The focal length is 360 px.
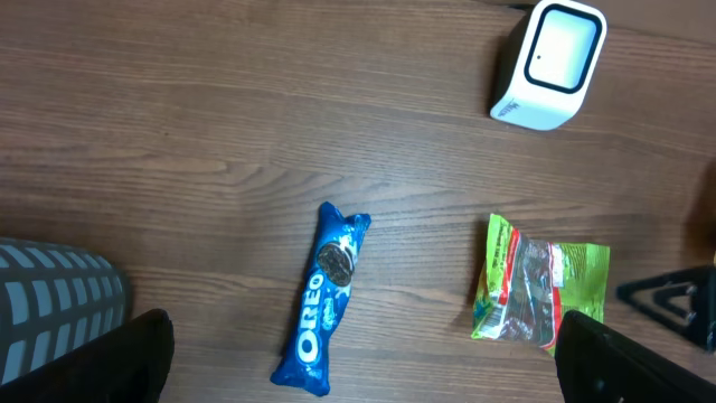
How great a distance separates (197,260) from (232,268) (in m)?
0.04

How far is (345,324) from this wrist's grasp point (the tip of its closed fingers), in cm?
33.2

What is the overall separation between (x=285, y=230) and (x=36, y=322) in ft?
0.75

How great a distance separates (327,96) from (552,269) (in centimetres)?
33.6

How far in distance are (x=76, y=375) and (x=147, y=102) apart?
423mm

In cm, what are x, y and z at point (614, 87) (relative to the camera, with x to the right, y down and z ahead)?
(34.7, -15.7, 48.9)

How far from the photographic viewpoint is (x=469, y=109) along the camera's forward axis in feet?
1.50

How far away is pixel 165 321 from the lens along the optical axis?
0.09 meters

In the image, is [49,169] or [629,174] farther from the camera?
[629,174]

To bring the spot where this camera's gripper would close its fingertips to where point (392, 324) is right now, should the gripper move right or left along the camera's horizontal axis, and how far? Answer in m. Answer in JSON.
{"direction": "right", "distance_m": 0.038}

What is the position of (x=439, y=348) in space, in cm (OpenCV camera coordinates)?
(9.2, 16.9, 42.2)

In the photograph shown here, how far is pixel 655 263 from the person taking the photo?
46.9 cm

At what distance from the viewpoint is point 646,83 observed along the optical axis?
49.6 cm

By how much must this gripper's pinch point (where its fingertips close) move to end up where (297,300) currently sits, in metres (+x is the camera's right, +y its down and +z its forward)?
(-0.069, 0.075, 0.312)

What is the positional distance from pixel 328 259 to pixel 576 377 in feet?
1.04

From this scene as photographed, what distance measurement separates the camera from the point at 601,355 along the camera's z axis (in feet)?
0.23

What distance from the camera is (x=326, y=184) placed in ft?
1.40

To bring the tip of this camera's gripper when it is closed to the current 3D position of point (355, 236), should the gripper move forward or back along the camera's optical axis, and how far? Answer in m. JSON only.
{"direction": "forward", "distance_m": 0.300}

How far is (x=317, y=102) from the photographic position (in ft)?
1.43

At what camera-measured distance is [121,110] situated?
1.330 ft

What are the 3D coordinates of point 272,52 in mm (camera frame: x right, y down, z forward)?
(-105, -181, 434)

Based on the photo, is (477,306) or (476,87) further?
(476,87)

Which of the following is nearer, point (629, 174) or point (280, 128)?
point (280, 128)

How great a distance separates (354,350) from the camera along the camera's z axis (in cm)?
40.9

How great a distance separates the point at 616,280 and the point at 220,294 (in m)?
0.48
